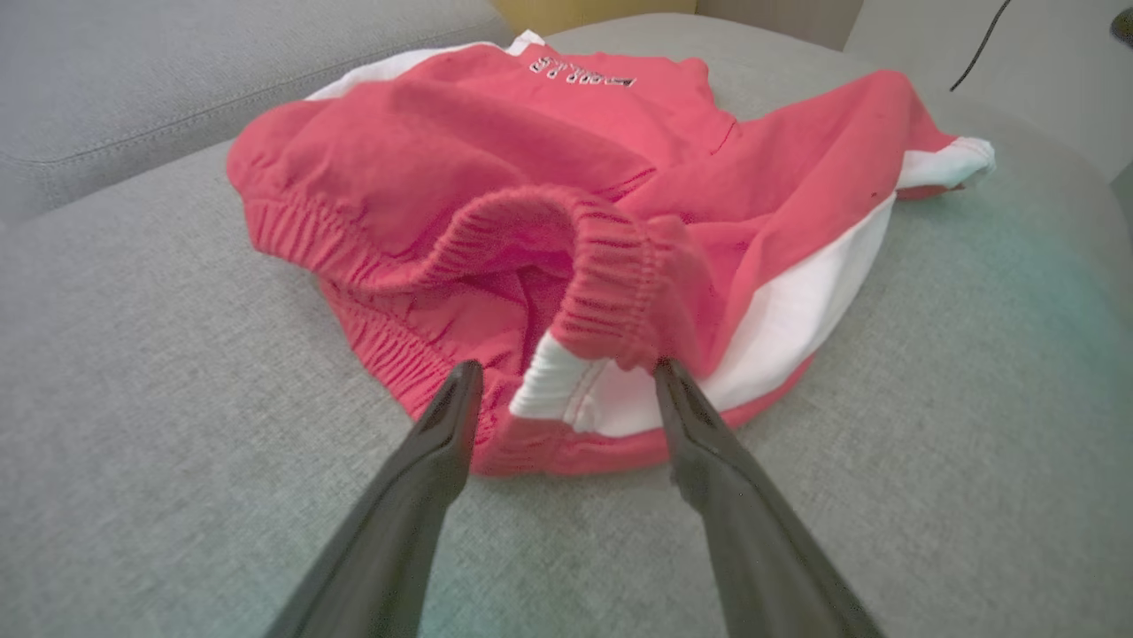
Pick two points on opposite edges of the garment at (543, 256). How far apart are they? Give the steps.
Real size ~ 18.4 cm
Edges: (248, 224), (856, 291)
Size in pixels = sqrt((856 - 248)**2 + (291 - 224)**2) = 612 px
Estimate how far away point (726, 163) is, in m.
0.165
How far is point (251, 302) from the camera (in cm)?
14.5
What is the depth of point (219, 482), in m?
0.108
